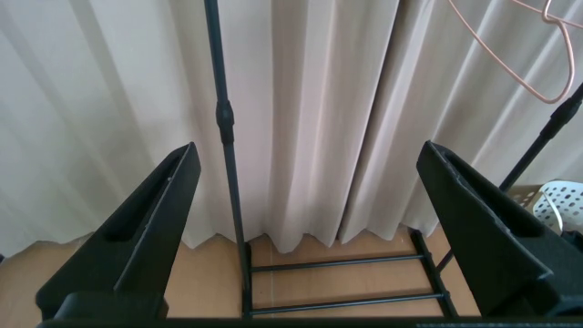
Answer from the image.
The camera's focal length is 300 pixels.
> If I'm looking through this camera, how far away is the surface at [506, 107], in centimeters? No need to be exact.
82 centimeters
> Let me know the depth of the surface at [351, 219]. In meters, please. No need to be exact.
1.11 meters
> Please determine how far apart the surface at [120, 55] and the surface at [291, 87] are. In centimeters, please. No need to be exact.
38 centimeters
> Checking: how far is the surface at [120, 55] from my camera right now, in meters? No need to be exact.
0.64 meters
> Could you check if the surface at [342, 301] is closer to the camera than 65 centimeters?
no
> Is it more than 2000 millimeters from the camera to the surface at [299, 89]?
no
